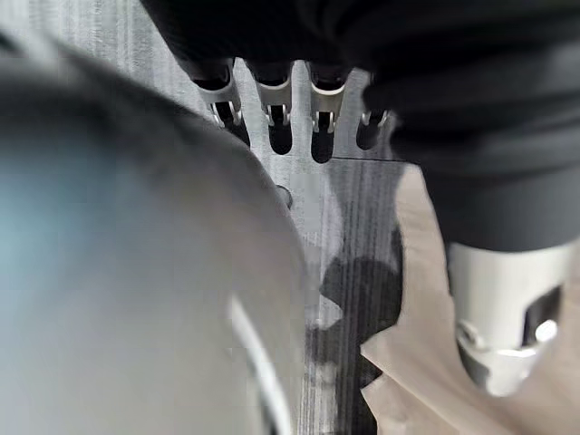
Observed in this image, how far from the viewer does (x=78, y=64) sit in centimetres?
8.8

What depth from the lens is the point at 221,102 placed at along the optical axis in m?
0.137

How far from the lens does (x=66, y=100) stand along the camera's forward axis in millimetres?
73

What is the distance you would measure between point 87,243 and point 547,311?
0.106 m

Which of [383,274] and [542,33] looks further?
[383,274]

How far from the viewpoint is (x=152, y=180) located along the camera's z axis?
7.9cm

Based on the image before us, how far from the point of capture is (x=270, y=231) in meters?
0.110

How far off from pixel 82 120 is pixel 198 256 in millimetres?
47

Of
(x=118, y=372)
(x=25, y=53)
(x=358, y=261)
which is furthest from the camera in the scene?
(x=358, y=261)

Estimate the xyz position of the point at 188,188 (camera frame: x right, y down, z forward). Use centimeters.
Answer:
(-3.4, -1.2, 8.6)

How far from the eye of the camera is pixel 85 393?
5.5 cm

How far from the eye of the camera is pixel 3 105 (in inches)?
2.47

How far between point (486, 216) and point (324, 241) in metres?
0.545

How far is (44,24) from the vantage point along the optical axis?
19.79 inches

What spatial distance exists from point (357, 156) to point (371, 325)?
386 mm

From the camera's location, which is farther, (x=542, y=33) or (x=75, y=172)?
(x=75, y=172)

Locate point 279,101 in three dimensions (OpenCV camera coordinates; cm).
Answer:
(-1.0, -6.9, 15.0)

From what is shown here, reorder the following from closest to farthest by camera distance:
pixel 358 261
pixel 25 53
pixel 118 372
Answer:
1. pixel 118 372
2. pixel 25 53
3. pixel 358 261

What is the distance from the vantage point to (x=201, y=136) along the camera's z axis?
0.099m

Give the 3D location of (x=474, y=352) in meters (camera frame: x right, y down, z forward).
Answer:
(0.046, 0.033, 0.072)

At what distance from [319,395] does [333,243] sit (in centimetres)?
36.5

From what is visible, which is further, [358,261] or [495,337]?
[358,261]
